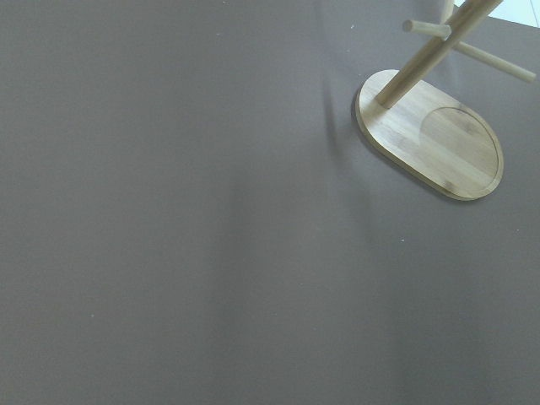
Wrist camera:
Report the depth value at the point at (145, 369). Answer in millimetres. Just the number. 340
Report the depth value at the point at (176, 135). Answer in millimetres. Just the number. 415
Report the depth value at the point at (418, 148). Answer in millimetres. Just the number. 489
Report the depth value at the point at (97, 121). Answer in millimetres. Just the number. 396
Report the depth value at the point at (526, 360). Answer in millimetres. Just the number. 448
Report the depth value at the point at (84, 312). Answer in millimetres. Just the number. 341
